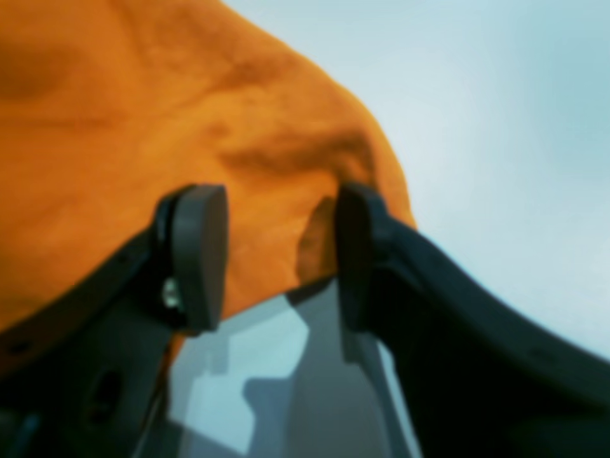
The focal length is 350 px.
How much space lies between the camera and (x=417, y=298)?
0.236 feet

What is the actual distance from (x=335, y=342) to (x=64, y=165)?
11.9 cm

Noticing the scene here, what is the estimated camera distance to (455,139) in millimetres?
129

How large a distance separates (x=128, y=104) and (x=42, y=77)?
0.127 feet

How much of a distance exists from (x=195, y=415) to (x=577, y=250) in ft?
0.452

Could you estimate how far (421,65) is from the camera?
13.7 centimetres

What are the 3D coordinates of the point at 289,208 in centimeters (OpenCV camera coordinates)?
(-0.6, -0.7, 11.7)

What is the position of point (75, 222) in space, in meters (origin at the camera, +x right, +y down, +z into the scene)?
(-0.083, -0.002, 0.119)

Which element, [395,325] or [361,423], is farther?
[361,423]

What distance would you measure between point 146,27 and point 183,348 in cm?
12.9

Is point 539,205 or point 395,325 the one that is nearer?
point 395,325

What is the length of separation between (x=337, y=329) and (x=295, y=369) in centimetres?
1.9

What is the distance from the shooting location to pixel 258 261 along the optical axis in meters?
0.113

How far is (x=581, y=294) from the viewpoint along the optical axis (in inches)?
4.50

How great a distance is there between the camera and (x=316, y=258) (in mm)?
113

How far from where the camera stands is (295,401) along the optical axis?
4.57 inches

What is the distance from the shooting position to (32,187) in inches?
4.75

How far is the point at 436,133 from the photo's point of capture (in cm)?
13.1

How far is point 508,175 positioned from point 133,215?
131mm

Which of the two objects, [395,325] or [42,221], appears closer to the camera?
[395,325]

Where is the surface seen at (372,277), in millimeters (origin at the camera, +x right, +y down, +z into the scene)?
(15, 11, 83)
